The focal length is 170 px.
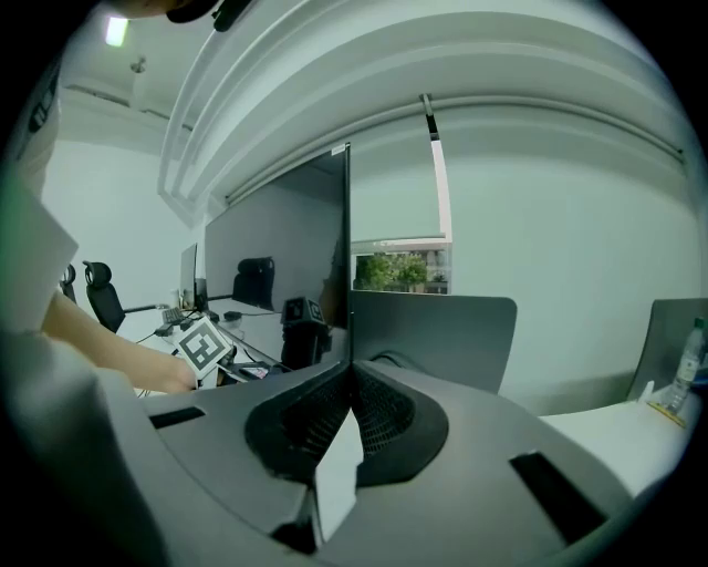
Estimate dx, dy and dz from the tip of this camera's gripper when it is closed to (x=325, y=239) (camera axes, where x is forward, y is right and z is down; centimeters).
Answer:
(11.2, -2.9, -10.9)

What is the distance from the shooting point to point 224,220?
1.272 ft

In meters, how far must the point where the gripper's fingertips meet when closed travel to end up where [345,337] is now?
0.112

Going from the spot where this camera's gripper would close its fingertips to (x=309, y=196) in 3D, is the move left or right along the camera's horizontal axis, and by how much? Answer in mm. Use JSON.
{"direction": "left", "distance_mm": 57}

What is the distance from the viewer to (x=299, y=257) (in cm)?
24.4

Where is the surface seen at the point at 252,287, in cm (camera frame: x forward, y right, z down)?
(31.7, -20.7, 1.3)

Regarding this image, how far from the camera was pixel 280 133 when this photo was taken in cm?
69.8

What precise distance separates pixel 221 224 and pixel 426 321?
22.58 inches

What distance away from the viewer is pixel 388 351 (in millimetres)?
316

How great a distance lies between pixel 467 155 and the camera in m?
0.444

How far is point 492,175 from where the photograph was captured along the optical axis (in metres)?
0.409

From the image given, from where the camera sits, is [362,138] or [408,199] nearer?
[408,199]

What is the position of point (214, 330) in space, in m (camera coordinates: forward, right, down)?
(0.199, -0.203, 0.072)

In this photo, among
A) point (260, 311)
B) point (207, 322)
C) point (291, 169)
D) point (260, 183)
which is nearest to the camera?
point (207, 322)

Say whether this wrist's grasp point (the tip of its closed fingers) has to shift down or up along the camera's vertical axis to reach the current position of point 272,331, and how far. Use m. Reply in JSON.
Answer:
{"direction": "down", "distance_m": 0.043}

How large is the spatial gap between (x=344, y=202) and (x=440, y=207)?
0.466 meters

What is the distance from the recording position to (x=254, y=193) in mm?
298

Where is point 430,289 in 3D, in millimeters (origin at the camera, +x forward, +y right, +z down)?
(561, 278, 29)

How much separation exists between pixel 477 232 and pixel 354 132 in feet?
2.402

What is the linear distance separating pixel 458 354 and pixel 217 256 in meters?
0.652

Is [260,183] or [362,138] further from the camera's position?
[260,183]

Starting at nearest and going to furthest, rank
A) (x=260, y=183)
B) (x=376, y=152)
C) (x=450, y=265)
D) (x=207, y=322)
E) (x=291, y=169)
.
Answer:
(x=207, y=322), (x=291, y=169), (x=450, y=265), (x=376, y=152), (x=260, y=183)

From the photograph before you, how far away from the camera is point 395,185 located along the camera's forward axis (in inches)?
23.10

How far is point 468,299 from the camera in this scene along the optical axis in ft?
0.805

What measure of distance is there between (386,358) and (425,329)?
10.0 cm

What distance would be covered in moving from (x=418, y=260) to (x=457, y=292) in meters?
0.174

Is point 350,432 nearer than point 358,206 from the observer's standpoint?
Yes
